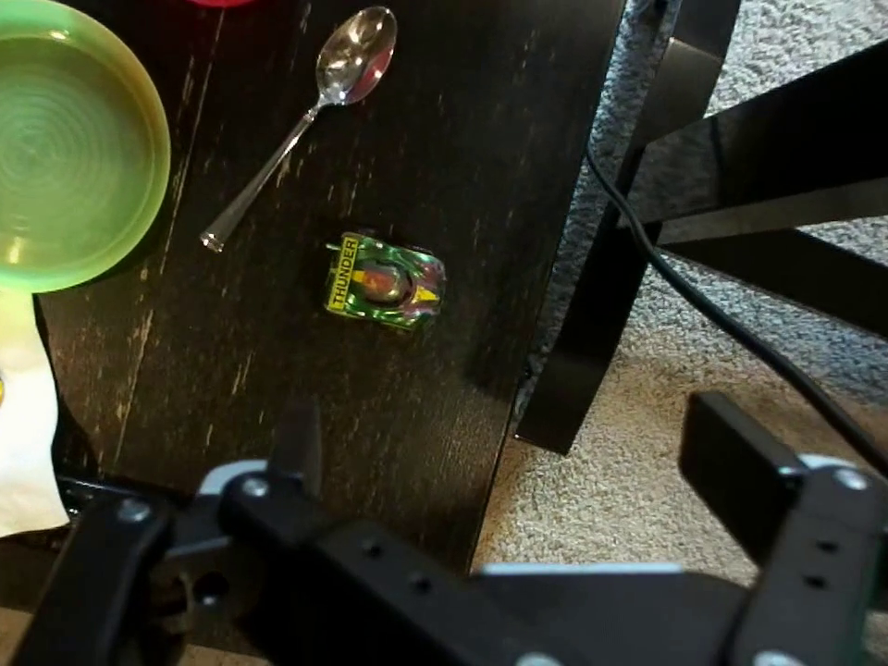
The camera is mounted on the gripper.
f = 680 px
- Say the green plate near (x=16, y=135) is blown rightward. Does it drift toward the middle or the edge of the image?
a) the middle b) the edge
- a) the middle
- Sliding the green plate near (x=16, y=135) straight sideways out of the frame, which way is the longer trip, right or left?
a) right b) left
- a) right
